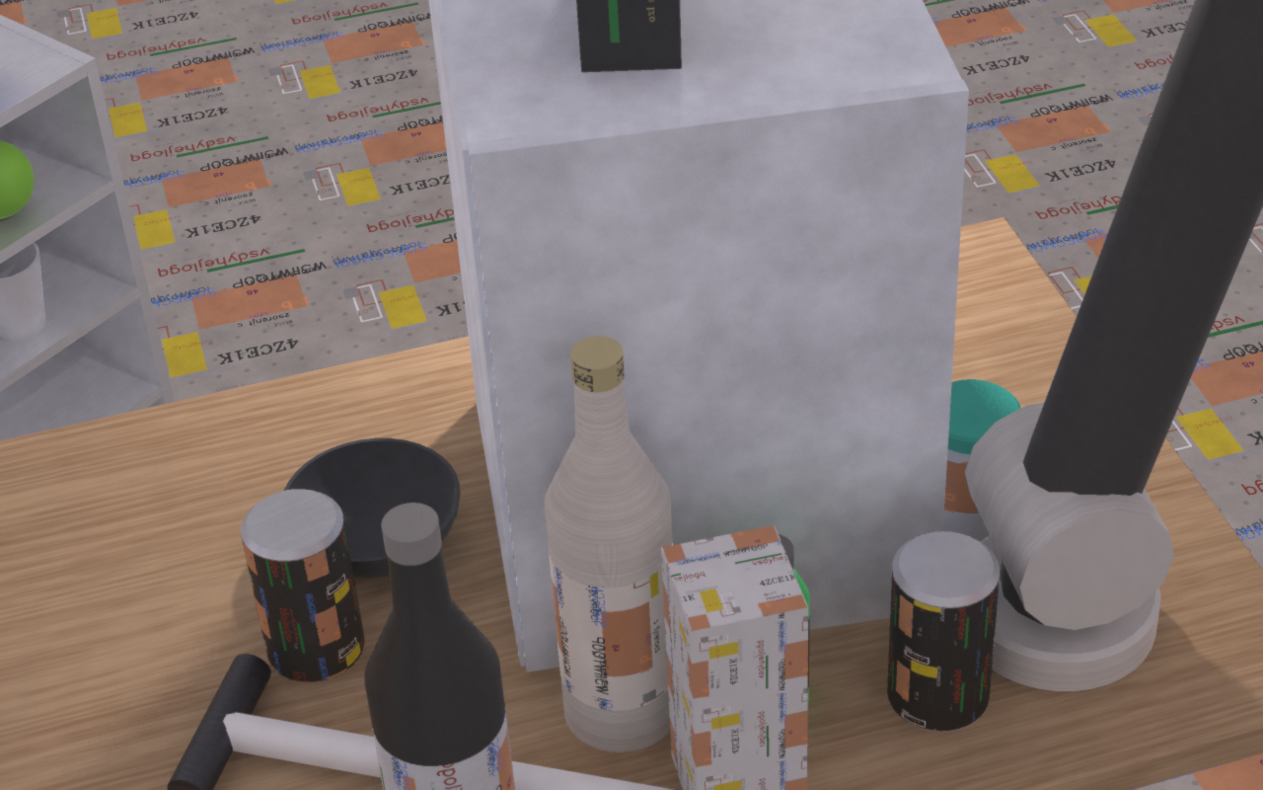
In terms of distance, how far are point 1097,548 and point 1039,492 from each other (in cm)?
5.0

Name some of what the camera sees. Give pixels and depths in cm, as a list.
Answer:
- can (303, 585): 146.5 cm

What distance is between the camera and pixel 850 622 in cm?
154.7

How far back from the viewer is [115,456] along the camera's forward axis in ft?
5.616

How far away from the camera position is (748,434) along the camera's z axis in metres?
1.423

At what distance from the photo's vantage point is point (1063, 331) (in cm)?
177.3

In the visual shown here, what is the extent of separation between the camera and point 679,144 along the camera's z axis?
127.5cm

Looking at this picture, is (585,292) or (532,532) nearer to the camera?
(585,292)

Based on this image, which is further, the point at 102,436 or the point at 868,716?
the point at 102,436

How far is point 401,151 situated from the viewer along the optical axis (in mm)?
3405

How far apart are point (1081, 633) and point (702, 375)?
0.315 m

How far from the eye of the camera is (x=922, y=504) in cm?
148.6

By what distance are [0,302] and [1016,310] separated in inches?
43.55

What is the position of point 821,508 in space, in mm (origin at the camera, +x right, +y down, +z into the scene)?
(122, 73, 1474)

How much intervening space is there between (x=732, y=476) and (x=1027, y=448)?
7.41 inches

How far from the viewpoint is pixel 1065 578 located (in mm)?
1432

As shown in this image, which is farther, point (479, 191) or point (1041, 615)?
point (1041, 615)

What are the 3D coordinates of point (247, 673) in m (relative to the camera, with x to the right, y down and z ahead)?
(-0.252, 0.183, 1.503)
